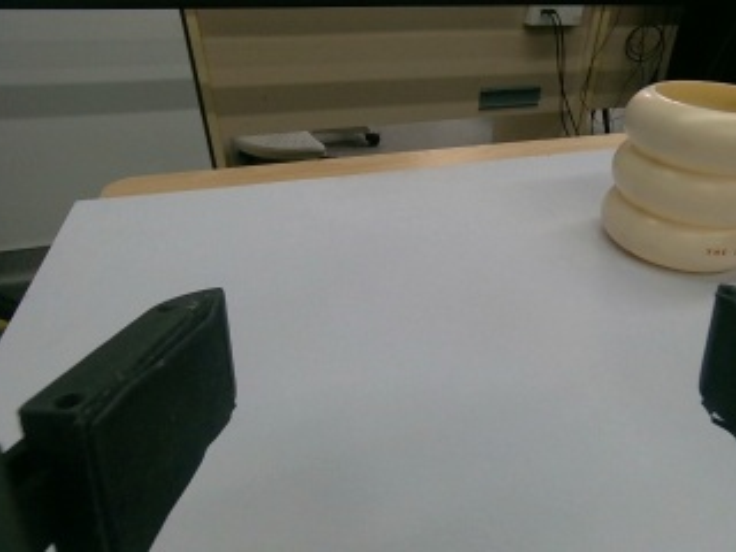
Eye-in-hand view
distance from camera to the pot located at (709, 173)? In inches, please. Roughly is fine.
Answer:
10
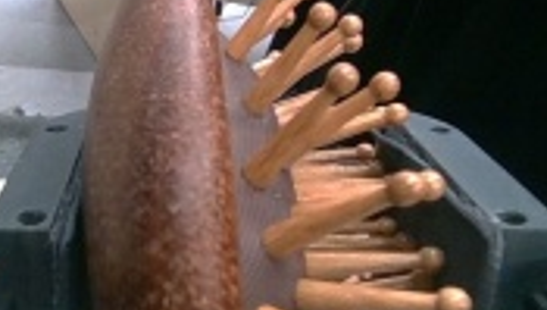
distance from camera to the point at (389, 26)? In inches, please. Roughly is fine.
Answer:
55
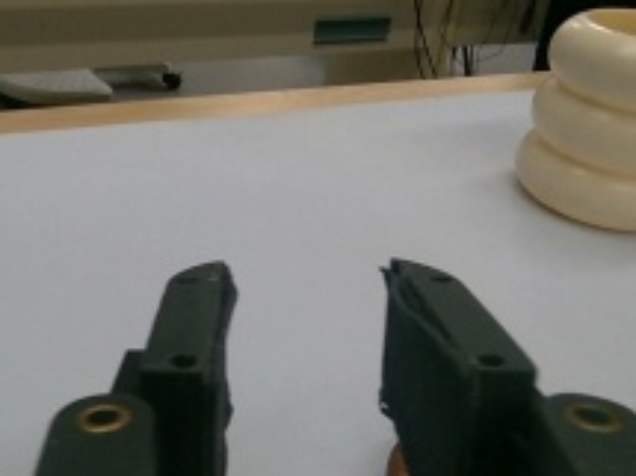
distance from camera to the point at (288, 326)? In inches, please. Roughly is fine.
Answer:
11
